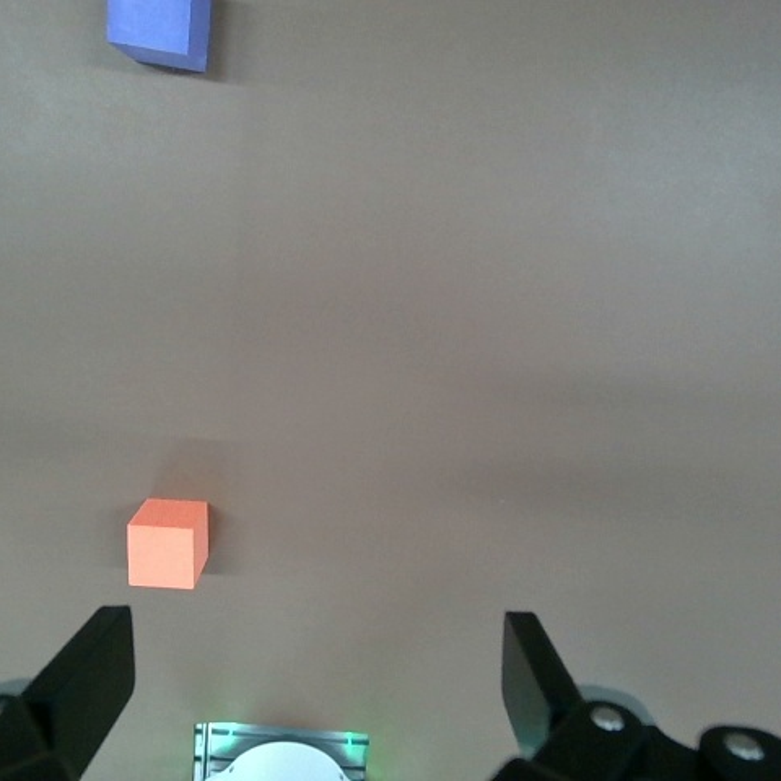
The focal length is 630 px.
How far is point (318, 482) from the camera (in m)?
0.621
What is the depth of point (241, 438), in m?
0.607
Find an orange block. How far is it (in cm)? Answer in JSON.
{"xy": [168, 542], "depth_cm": 57.2}
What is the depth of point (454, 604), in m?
0.663
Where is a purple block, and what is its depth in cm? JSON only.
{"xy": [161, 30], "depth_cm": 45.2}
